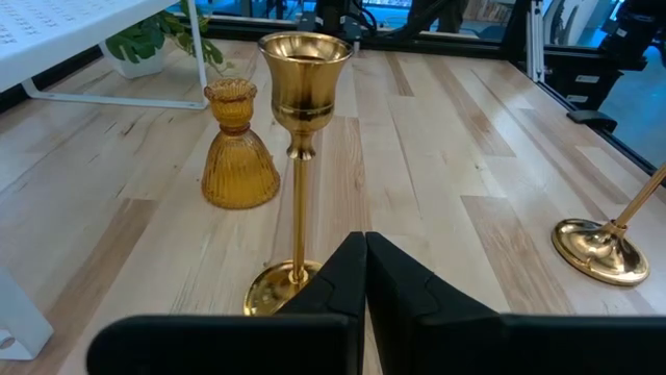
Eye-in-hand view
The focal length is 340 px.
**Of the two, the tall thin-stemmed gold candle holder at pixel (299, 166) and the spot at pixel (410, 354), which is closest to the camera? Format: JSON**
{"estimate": "spot at pixel (410, 354)"}

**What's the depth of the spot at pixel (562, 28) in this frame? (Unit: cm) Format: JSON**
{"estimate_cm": 193.3}

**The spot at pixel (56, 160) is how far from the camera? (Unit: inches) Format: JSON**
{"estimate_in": 13.3}

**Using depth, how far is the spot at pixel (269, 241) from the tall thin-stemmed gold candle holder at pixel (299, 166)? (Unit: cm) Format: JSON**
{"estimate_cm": 13.7}

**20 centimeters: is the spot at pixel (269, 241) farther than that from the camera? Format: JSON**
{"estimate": true}

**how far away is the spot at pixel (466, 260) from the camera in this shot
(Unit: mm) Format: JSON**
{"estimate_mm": 274}

